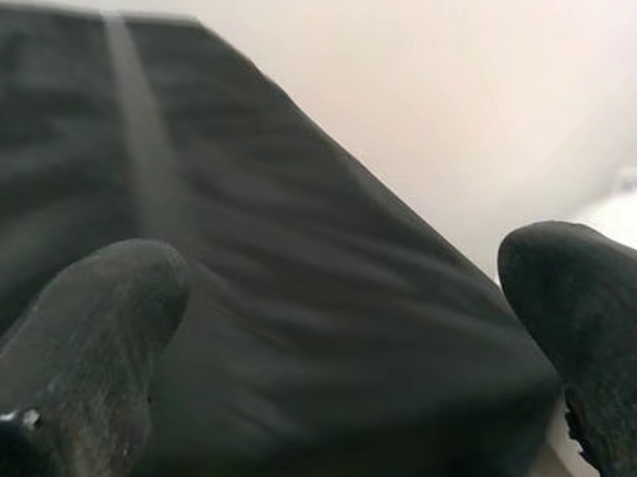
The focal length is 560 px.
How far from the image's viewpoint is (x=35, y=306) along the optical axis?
0.070m

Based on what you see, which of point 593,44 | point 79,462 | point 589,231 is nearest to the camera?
point 79,462

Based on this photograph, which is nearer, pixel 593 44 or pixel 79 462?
pixel 79 462

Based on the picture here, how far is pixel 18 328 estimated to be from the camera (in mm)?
66

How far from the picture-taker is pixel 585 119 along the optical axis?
92.5cm

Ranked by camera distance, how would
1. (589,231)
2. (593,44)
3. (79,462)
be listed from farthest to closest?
(593,44) > (589,231) > (79,462)

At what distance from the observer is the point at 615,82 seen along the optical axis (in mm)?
911

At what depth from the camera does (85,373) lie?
64mm

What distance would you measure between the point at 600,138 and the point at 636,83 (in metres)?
0.104

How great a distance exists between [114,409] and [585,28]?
37.79 inches

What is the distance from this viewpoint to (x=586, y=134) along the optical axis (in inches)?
37.00

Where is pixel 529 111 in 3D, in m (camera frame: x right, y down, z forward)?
(0.333, -0.202, 0.884)

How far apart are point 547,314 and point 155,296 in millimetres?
61

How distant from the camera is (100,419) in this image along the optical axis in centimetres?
6.7

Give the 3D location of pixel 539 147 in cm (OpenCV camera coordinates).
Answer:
(36.0, -15.1, 91.9)

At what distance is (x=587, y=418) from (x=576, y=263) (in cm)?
2.1

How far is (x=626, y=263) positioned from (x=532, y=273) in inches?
0.70

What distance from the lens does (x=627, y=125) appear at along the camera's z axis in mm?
958

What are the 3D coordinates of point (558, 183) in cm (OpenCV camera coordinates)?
(41.0, -9.6, 96.7)

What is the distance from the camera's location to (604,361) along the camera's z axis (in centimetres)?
7.6

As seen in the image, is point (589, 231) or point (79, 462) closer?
point (79, 462)

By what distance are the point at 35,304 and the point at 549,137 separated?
0.958 metres
